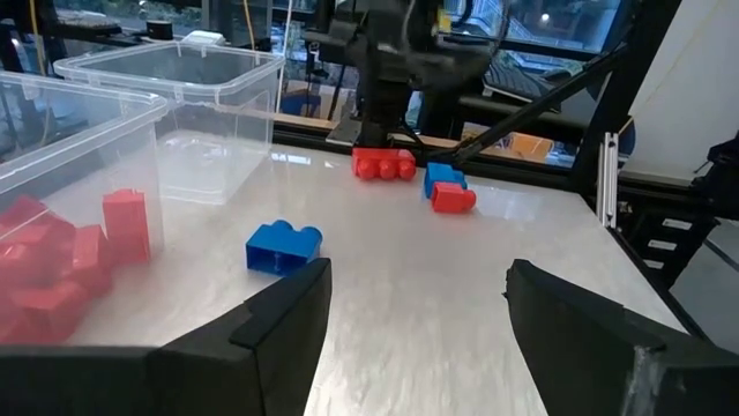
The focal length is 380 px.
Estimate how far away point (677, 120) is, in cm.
265.6
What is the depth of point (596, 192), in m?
0.610
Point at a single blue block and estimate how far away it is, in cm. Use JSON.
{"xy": [283, 245], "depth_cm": 35.5}
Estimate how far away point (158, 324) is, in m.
0.297
